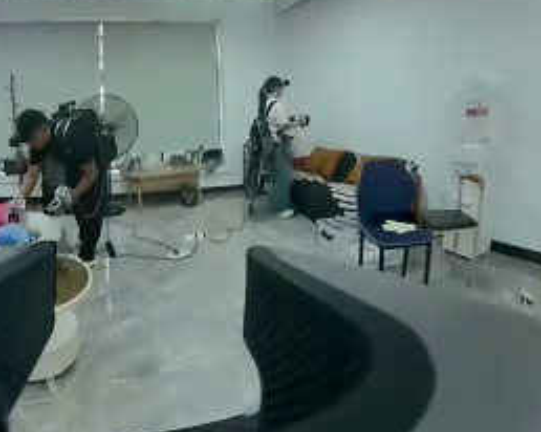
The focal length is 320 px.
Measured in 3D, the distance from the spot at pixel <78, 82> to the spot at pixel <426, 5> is 399 cm.
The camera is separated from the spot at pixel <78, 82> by 325 cm.
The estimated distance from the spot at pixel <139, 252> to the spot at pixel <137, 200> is 147 cm.
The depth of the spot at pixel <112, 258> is 238 cm.
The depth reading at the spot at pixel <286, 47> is 425 cm.
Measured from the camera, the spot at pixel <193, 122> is 412 cm away.
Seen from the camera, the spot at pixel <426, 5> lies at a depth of 244 cm.
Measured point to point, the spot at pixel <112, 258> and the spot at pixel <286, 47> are 367 cm apart.
